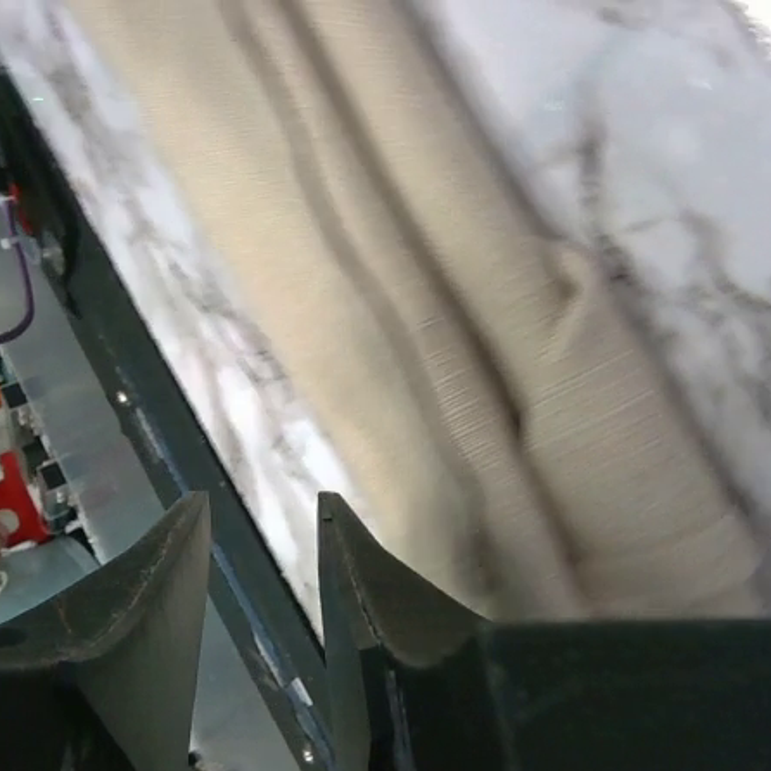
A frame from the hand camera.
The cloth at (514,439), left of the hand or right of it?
right
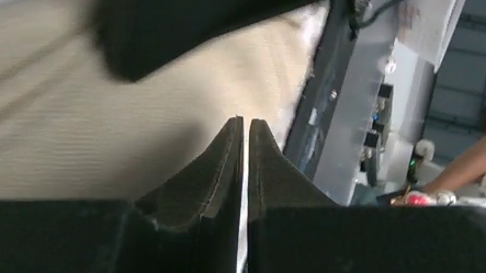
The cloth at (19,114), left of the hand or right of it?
left
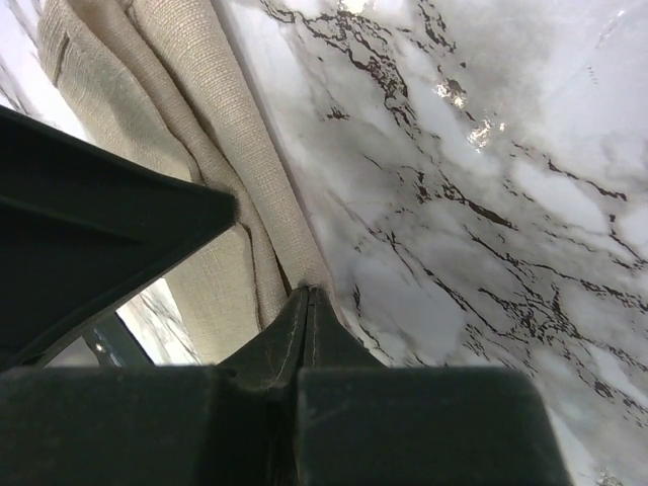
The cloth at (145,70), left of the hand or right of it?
left
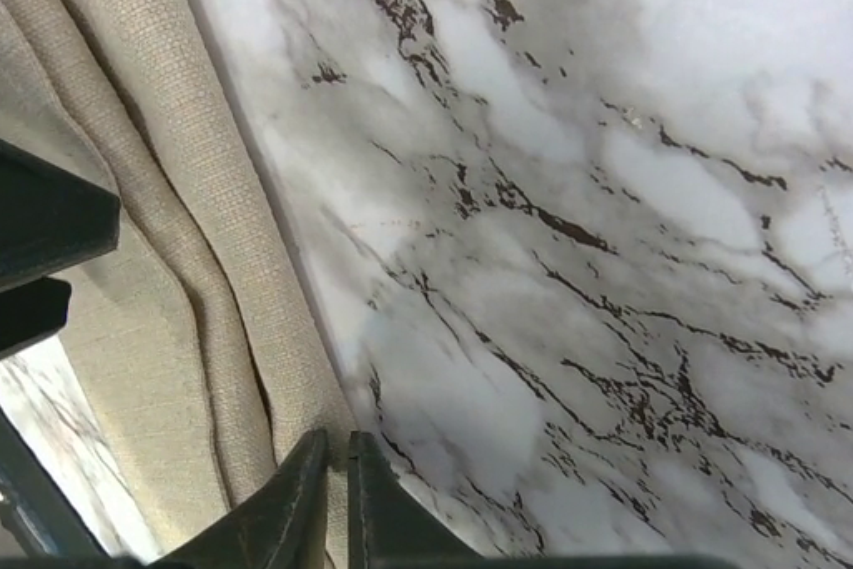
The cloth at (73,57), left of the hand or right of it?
left
